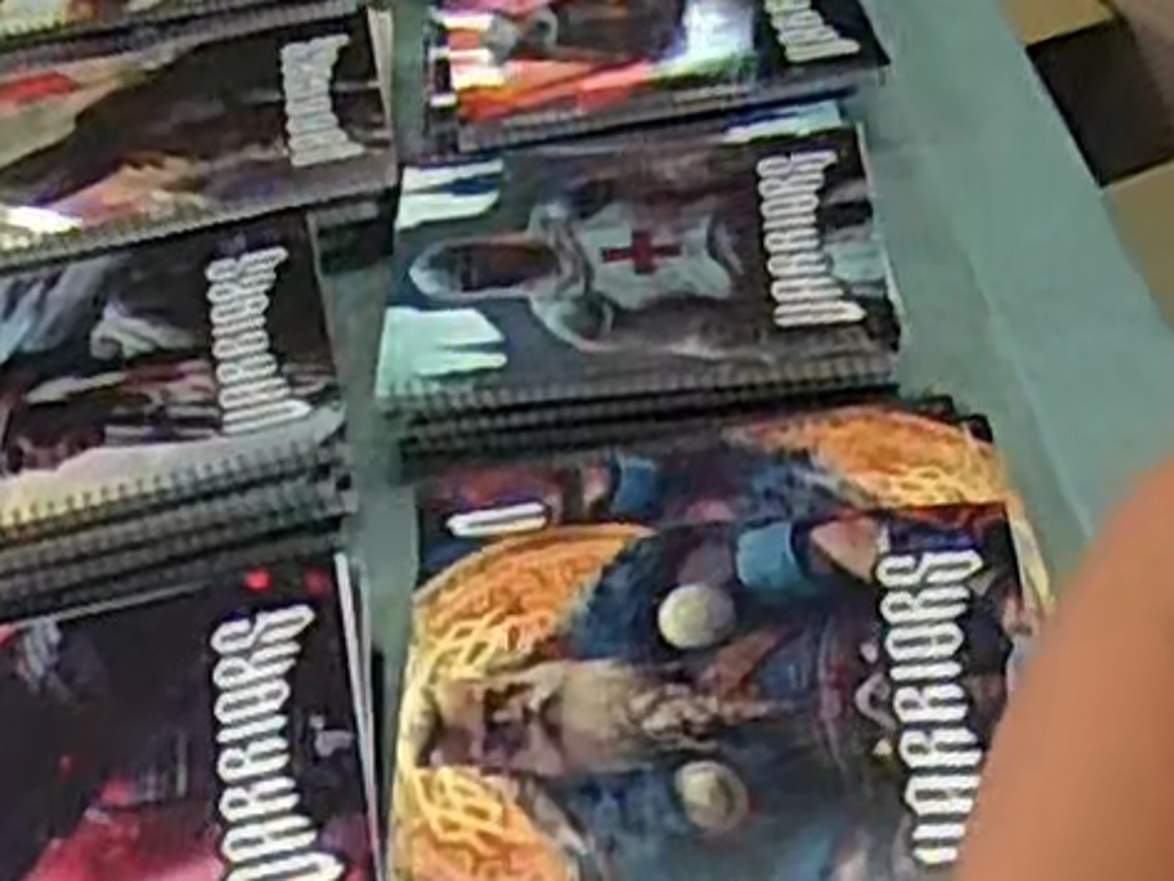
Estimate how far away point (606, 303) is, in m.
0.702
